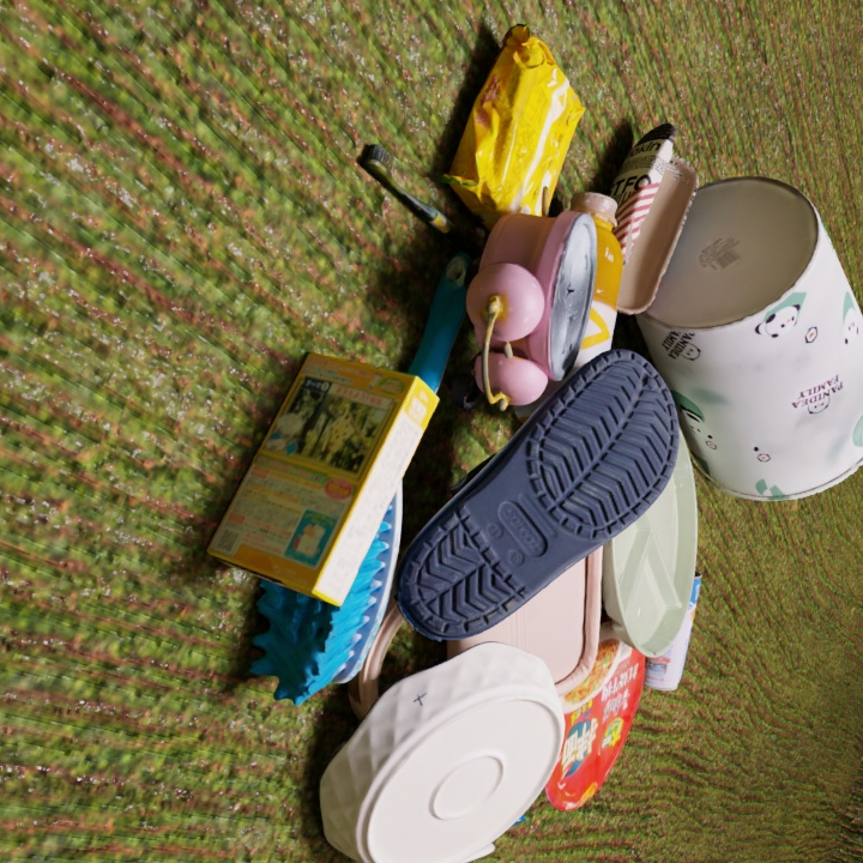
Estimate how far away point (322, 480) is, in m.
0.64
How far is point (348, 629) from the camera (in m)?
0.70
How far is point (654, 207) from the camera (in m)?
0.92
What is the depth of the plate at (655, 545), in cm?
101.2
